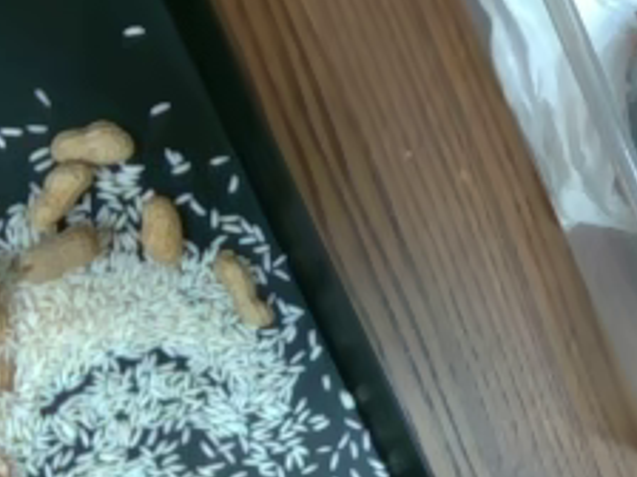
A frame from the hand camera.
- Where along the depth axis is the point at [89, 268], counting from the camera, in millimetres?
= 316
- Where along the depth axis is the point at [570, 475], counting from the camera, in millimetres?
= 340
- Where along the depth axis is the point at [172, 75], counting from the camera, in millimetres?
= 322
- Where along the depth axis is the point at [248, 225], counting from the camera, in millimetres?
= 324
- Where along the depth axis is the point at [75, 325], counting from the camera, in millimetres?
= 313
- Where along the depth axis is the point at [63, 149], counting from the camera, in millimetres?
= 314
